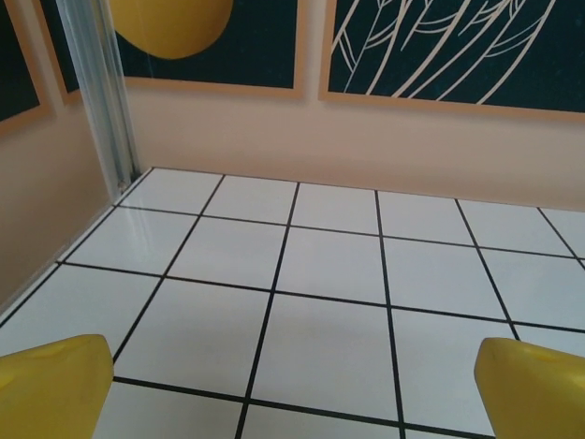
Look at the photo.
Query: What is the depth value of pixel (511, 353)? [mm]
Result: 82 mm
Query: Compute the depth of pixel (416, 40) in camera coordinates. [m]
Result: 0.402 m
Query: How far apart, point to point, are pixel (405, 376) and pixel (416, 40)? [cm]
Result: 34.1 cm
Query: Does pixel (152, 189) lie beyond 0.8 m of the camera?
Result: nope
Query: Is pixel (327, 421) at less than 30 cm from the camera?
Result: yep
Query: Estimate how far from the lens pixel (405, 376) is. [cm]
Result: 26.0 cm
